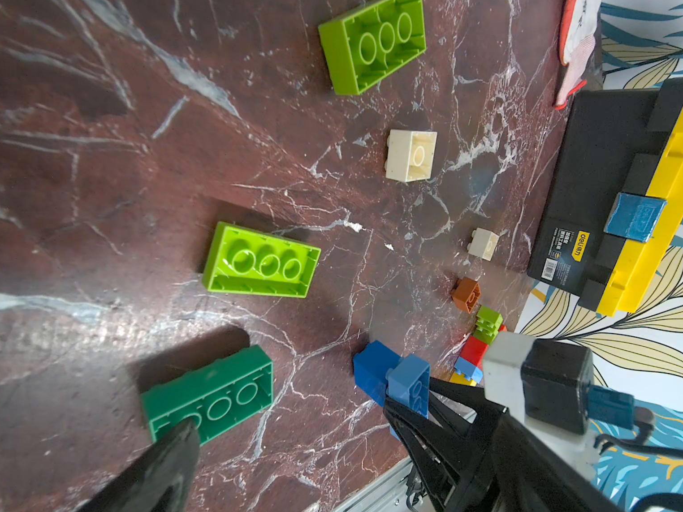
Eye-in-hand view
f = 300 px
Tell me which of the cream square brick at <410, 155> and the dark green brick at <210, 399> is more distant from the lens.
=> The cream square brick.
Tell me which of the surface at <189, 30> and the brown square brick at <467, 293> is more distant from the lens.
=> The brown square brick at <467, 293>.
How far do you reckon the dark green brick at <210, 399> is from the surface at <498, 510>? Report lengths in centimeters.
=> Roughly 18.0 centimeters.
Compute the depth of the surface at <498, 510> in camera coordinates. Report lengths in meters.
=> Roughly 0.178 meters.
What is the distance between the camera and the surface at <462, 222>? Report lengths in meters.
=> Roughly 0.352 meters.
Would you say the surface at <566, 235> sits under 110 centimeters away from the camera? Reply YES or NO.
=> YES.
